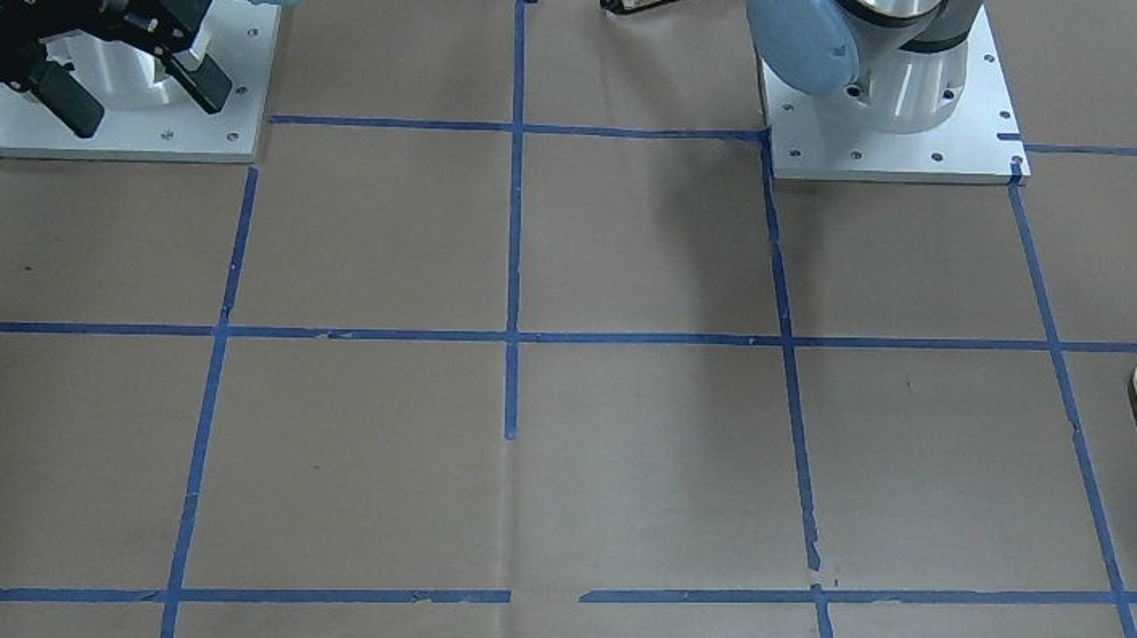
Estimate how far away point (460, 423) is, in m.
0.926
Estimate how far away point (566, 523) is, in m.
0.886
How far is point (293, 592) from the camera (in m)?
0.845
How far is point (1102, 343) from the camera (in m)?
0.993
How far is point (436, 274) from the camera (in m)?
0.999
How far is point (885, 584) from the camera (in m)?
0.871
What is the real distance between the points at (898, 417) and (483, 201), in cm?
42.3
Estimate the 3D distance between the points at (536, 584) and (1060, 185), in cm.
65.5
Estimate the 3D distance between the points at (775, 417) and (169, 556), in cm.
49.7
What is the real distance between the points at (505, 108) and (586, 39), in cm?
13.1
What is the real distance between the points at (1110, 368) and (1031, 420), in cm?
10.1
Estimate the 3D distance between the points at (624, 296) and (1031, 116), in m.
0.480
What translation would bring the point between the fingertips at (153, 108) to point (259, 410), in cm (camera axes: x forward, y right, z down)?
34.4, -4.9, 15.1
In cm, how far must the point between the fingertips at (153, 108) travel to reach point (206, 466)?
38.2
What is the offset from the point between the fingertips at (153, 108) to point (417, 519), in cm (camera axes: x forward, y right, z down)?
30.1, 8.8, 23.7
